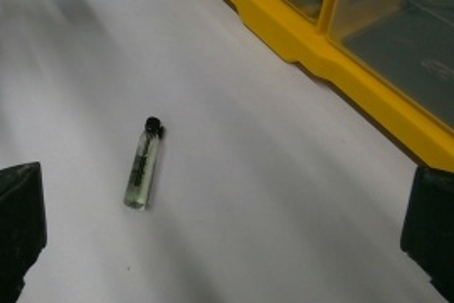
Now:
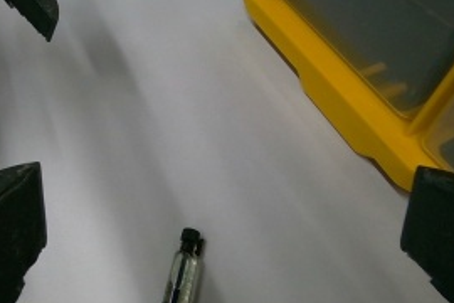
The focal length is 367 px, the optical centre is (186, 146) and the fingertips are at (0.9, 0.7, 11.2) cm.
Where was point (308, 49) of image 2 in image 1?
out of view
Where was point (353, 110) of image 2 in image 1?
[278, 23]
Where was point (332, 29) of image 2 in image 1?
out of view
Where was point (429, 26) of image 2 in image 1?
out of view
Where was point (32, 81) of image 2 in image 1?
[16, 33]
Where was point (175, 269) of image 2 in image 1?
[141, 145]
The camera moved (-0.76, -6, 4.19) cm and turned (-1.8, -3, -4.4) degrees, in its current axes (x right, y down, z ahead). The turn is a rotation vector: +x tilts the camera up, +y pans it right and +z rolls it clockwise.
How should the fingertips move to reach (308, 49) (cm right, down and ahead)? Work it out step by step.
Same point in image 1: out of view, so can't triangulate
Depth by eye ≈ 19.7 cm
Right of the camera = (x − centre x) × depth / focal length = (308 − 186) × 19.7 / 367 = 6.5 cm
Down from the camera = (y − centre y) × depth / focal length = (49 − 146) × 19.7 / 367 = -5.2 cm
Offset = (right, down, depth) − fingertips = (6.5, -5.2, 19.7) − (0.9, 0.7, 11.2) = (5.6, -5.9, 8.5) cm
Would closing now pinch that exact spot? no
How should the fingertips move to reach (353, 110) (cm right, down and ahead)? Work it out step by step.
Same point in image 1: (278, 23)
Lens distortion: small
Corrected for the turn = (278, 23) rotated by (1.8, 3, 4.4) degrees = (310, 16)
Shift in y = 16 − 110 = -94 px
Pixels from centre = 16 − 146 = -130 px
Depth = (focal length × move down − pixels from centre × move ahead) / shift = (367 × (-6) − (-130) × 4.19) / (-94) = (-2202 − (-544.7)) / (-94) = -1657.3 / (-94) = 17.6 cm
Right of the camera = (x − centre x) × depth / focal length = (353 − 186) × 17.6 / 367 = 8.0 cm
Down from the camera = (y − centre y) × depth / focal length = (110 − 146) × 17.6 / 367 = -1.7 cm
Offset = (right, down, depth) − fingertips = (8.0, -1.7, 17.6) − (0.9, 0.7, 11.2) = (7.1, -2.4, 6.4) cm
Would closing now pinch that exact spot? no
